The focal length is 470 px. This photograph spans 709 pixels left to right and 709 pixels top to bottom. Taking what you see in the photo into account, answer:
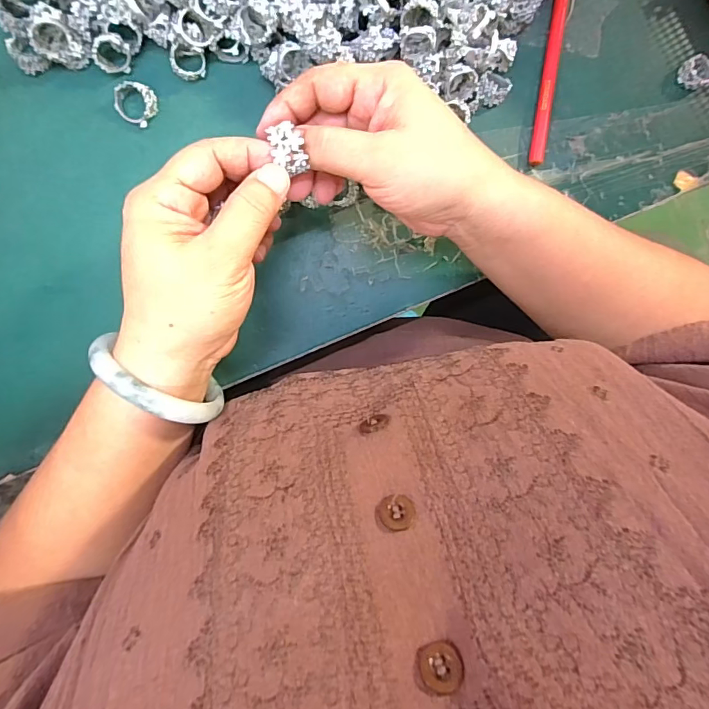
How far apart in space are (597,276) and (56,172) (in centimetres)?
32.9

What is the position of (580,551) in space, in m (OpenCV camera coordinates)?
(0.072, 0.061, 0.157)

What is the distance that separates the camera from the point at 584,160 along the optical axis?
0.308 m

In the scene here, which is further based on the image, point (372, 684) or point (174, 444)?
point (174, 444)

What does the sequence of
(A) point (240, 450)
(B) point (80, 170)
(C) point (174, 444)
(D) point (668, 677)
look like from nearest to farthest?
1. (D) point (668, 677)
2. (A) point (240, 450)
3. (C) point (174, 444)
4. (B) point (80, 170)

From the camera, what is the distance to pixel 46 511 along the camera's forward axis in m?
0.233

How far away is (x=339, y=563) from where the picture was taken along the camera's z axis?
6.60 inches

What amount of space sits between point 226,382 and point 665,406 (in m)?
0.238

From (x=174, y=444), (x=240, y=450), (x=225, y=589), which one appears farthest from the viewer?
(x=174, y=444)

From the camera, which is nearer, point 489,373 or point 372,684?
point 372,684

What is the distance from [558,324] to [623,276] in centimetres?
4.7

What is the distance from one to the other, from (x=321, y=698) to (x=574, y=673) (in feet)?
0.232

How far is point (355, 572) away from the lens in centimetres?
16.7

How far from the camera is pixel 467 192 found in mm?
209

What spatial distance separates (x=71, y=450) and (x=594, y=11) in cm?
42.0

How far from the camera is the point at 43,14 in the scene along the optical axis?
0.842 feet

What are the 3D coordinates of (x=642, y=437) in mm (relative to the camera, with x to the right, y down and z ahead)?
(107, 29, 178)

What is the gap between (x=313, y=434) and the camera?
207 millimetres

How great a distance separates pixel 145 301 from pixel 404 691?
165 millimetres

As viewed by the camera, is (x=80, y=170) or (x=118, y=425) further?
(x=80, y=170)

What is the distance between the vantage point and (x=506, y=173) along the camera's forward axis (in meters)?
0.208

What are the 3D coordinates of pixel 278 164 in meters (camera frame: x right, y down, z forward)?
(-0.035, -0.089, 0.208)

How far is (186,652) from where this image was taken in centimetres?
15.9
